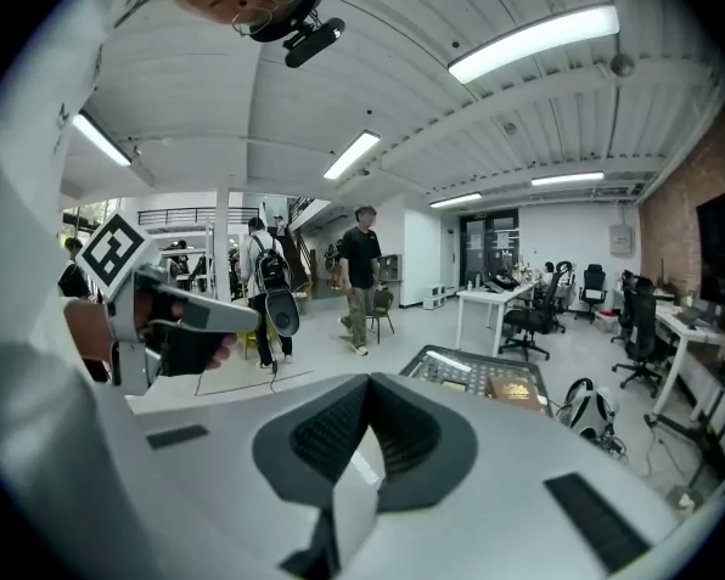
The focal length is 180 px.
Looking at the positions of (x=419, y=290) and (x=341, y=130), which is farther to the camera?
(x=419, y=290)

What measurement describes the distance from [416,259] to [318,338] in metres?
3.010

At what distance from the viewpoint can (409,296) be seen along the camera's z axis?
4355mm

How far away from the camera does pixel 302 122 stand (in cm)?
170.1

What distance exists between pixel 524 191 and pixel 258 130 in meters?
4.928

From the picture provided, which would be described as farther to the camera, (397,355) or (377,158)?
(377,158)

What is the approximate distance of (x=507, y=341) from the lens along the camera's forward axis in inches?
81.54

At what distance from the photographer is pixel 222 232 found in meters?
2.930

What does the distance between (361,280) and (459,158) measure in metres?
2.665

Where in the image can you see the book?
[513, 390]

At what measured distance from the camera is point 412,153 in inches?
86.45

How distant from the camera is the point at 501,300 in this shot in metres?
1.647

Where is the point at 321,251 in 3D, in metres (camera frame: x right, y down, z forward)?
(-1.279, -1.214, 5.589)

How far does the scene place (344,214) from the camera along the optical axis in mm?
5226

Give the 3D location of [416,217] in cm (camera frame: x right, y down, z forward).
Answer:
(134.7, -182.0, 426.0)

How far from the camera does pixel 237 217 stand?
3.499m

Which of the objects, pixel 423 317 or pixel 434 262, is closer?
pixel 423 317

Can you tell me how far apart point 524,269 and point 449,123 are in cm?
302.6
